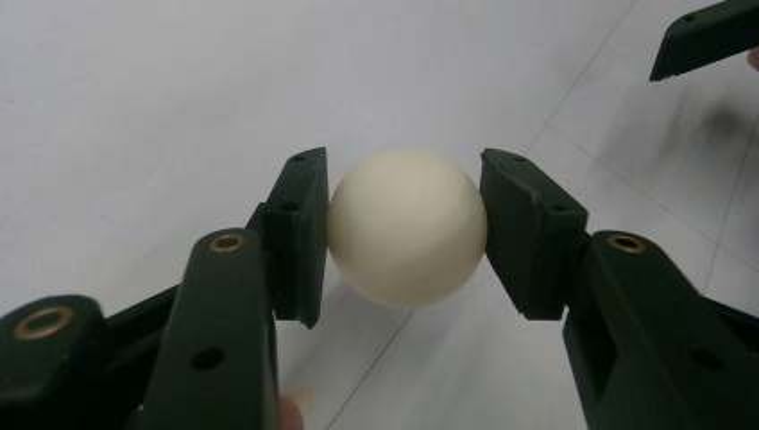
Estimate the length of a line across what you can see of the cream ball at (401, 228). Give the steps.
Real size ~ 3.8 cm
Edge pixels: (328, 228), (486, 228)
Size in pixels = 486 - 328 = 158 px
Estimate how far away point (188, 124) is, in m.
0.152
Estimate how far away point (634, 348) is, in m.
0.056
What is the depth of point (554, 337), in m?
0.141
